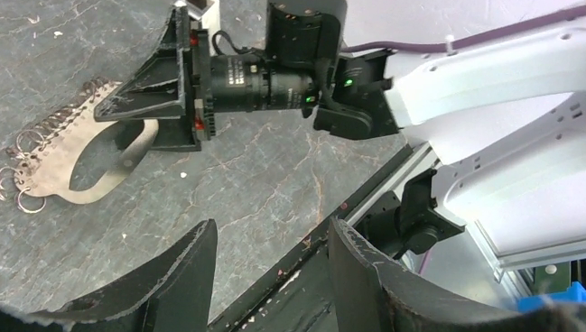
Comparing pixel (571, 179) with pixel (1, 87), the object at greater depth is pixel (571, 179).
Comparing pixel (93, 19) with pixel (230, 58), the object at greater depth is pixel (93, 19).
Comparing pixel (52, 119) with pixel (407, 296), the object at greater depth is pixel (52, 119).
The depth of pixel (9, 55) is 375 mm.
The distance of pixel (1, 87) from pixel (93, 19) is about 138 mm.
The Euclidean distance from pixel (230, 58) to pixel (571, 179) measures 638 mm.
